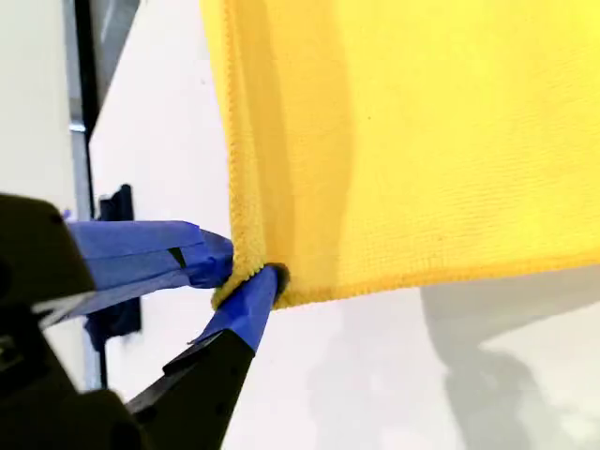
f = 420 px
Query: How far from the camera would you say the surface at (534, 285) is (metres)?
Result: 0.177
